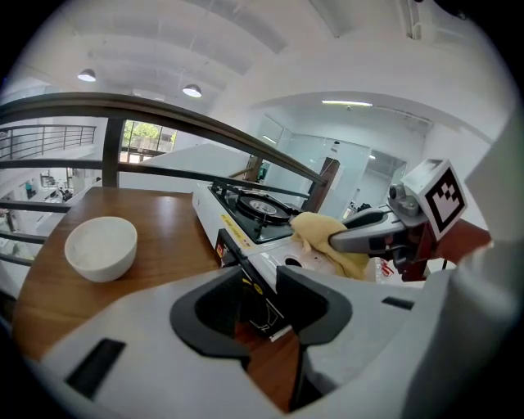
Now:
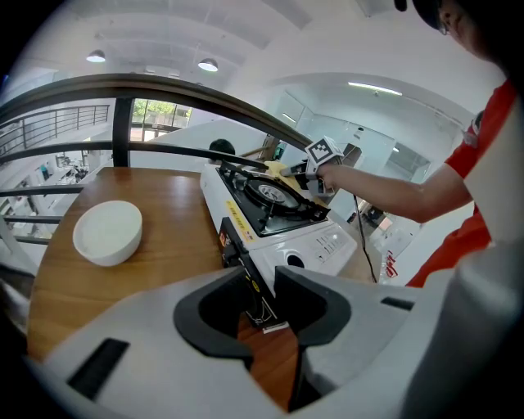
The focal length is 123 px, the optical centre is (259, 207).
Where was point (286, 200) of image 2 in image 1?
[276, 212]
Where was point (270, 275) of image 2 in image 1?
[272, 276]
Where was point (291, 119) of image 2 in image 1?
[272, 141]
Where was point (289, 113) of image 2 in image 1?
[269, 135]
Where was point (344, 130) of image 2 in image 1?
[321, 146]
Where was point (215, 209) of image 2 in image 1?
[210, 224]
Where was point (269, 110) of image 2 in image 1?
[251, 132]
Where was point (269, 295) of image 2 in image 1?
[273, 295]
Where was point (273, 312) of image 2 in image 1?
[279, 311]
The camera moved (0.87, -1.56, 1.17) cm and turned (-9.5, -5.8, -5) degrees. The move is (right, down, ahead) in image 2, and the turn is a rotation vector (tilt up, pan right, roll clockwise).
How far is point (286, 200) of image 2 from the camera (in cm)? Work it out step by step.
Same point in image 1: (276, 212)
Lens distortion: small
With the camera's turn undone = (276, 212) rotated by (9.5, 5.8, 5) degrees = (289, 193)
Disparity in y = 193 - 200 = -7 px, too small to triangulate
Estimated depth ≈ 26.8 cm
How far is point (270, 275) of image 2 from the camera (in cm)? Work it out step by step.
Same point in image 1: (272, 276)
Lens distortion: too large to triangulate
Estimated depth ≈ 11.1 cm
